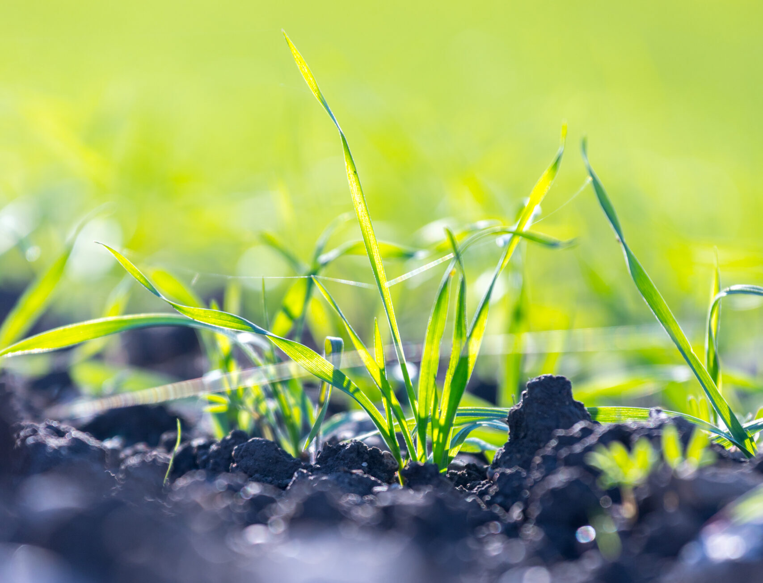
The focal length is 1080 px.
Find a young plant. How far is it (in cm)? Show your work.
Position in the image: (464, 332)
Opposite edges: (284, 33), (442, 469)
Span in pixels = √((442 − 284)² + (469 − 33)²) = 464 px
Physical span ≈ 14.2 cm
Distance from the camera = focal length × physical span / span in pixels = 1080 × 14.2 / 464 = 33.1 cm
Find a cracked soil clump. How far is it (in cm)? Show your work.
Position in the image: (538, 419)
Opposite edges: (499, 467), (569, 381)
Span in pixels = √((569 − 499)² + (467 − 381)²) = 111 px
Physical span ≈ 3.3 cm
Distance from the camera = focal length × physical span / span in pixels = 1080 × 3.3 / 111 = 32.1 cm
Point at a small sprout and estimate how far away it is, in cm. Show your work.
Position in the image: (622, 463)
Opposite edges: (586, 462), (655, 459)
Span in pixels = √((655 − 586)² + (462 − 459)²) = 69 px
Physical span ≈ 1.8 cm
Distance from the camera = focal length × physical span / span in pixels = 1080 × 1.8 / 69 = 28.2 cm
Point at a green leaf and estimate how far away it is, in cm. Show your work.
Position in the image: (363, 221)
Opposite edges: (284, 32), (415, 407)
Span in pixels = √((415 − 284)² + (407 − 32)²) = 397 px
Physical span ≈ 12.0 cm
Distance from the camera = focal length × physical span / span in pixels = 1080 × 12.0 / 397 = 32.6 cm
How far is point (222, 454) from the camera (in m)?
0.345
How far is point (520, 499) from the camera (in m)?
0.300
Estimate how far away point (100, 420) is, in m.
0.412
